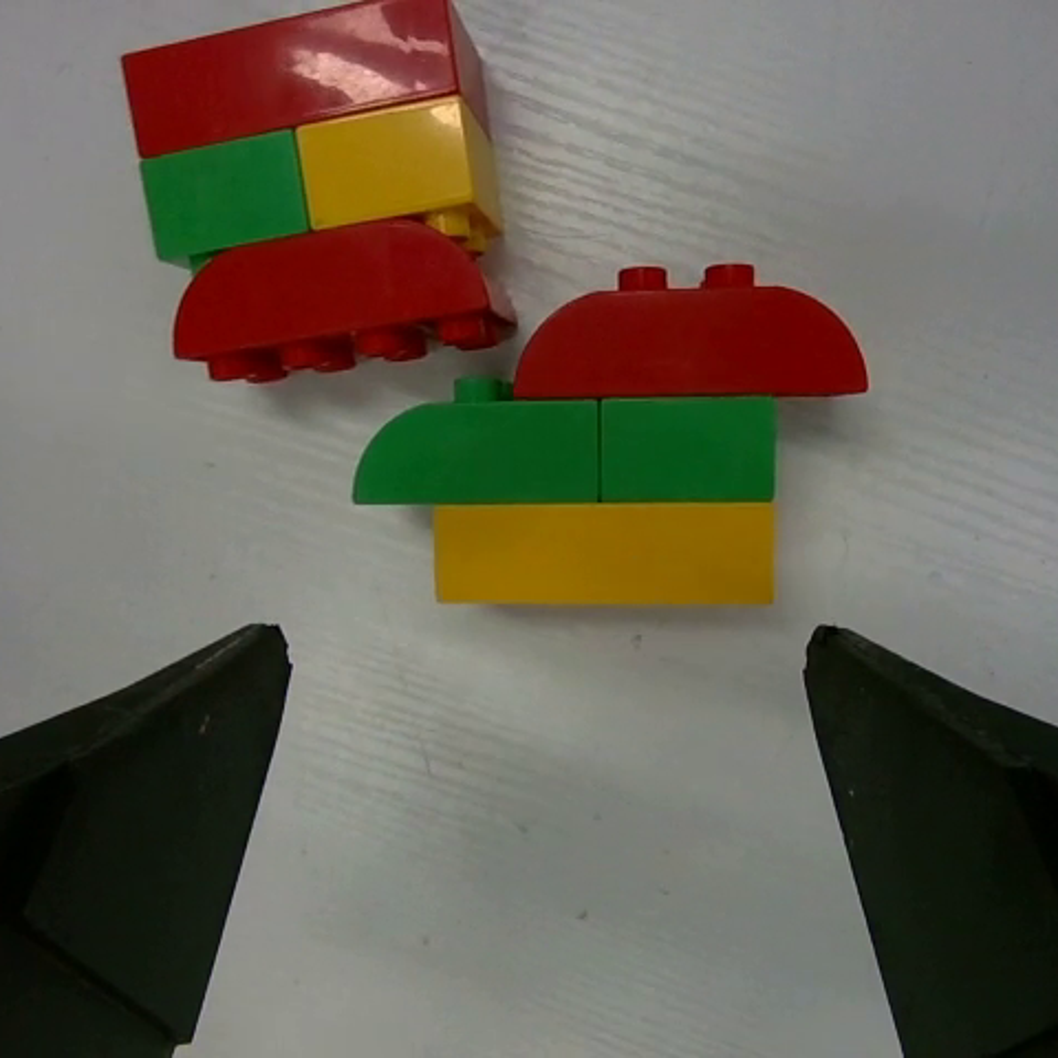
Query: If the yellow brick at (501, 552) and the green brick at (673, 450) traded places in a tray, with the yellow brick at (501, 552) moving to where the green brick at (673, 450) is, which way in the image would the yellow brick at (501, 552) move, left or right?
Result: right
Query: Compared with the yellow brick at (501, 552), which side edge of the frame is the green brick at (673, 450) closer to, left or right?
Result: right
